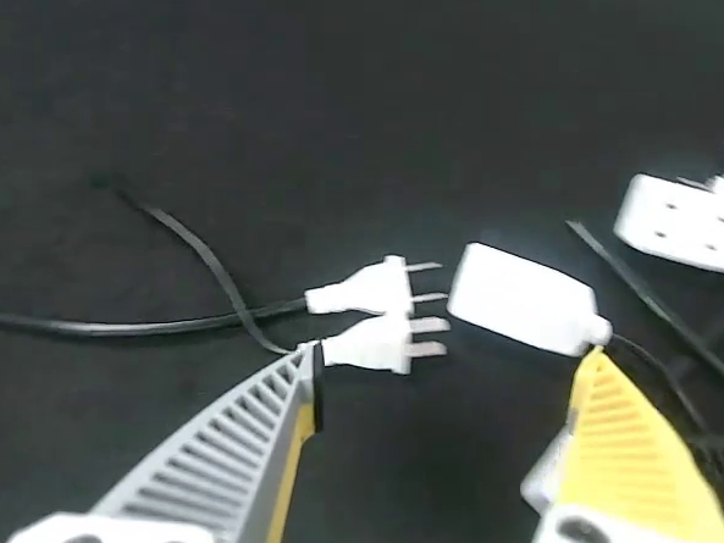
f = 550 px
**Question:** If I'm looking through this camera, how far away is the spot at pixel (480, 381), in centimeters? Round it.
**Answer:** 22 centimeters

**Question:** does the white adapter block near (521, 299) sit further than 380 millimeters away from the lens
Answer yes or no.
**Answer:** no

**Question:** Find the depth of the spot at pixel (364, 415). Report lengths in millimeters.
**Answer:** 207 millimeters

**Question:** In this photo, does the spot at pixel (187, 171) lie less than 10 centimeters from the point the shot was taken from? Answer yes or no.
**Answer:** no

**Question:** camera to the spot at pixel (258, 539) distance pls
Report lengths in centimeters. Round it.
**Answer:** 8 centimeters

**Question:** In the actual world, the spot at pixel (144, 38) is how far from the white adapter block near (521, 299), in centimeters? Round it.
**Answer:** 22 centimeters

